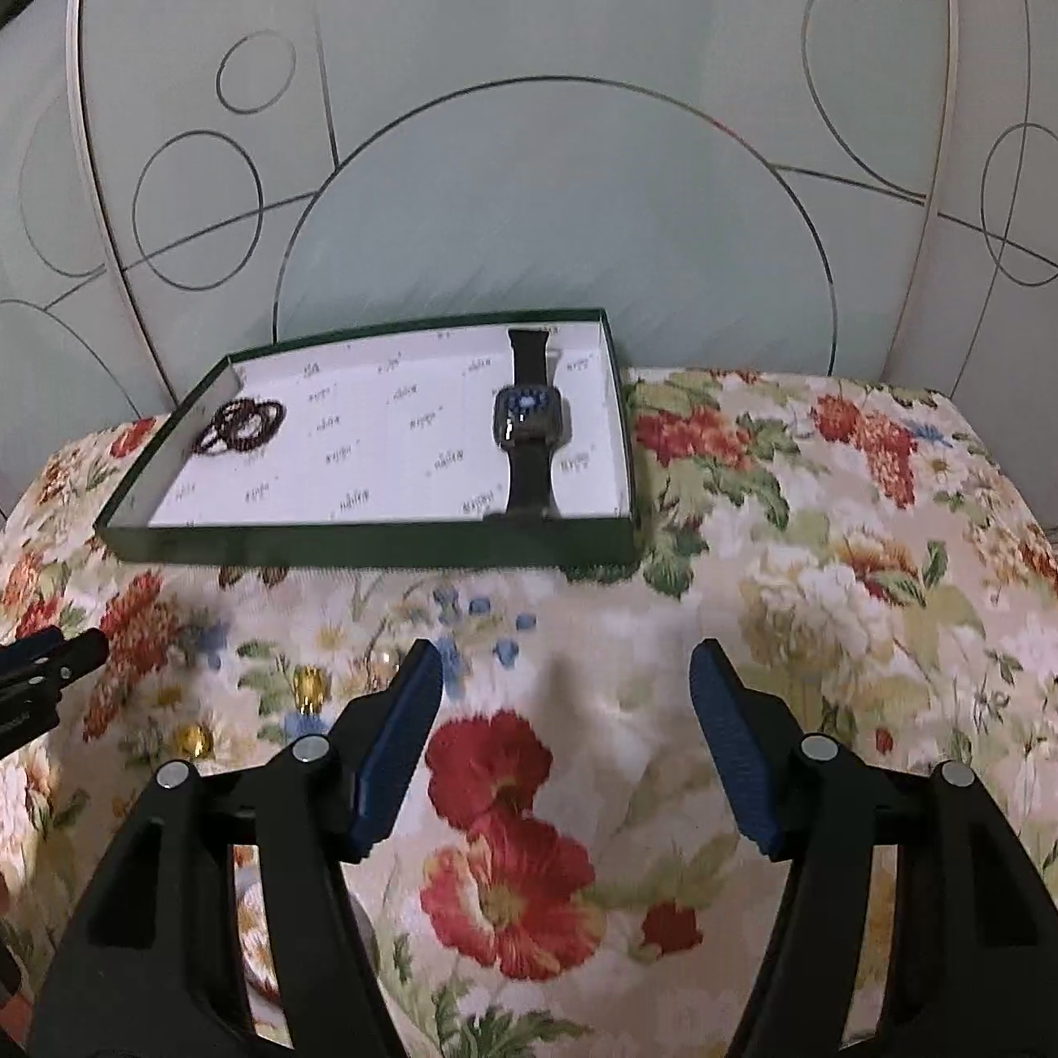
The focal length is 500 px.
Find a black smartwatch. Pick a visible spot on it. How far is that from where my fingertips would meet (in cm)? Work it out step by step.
Where the fingertips would meet: pixel (571, 664), depth ≈ 12.9 cm
Black smartwatch: pixel (529, 409), depth ≈ 27.7 cm
Forward = object depth - fingertip depth = 27.7 - 12.9 = 14.8 cm
Right of the fingertips ≈ -2.2 cm
Down from the fingertips ≈ -10.2 cm
Distance = sqrt(forward^2 + right^2 + down^2) = sqrt(14.8^2 + (-2.2)^2 + (-10.2)^2) = 18.1 cm
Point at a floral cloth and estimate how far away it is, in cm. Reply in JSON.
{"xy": [566, 887], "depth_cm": 13.5}
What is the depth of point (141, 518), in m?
0.249
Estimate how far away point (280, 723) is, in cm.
17.3
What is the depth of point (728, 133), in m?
0.250
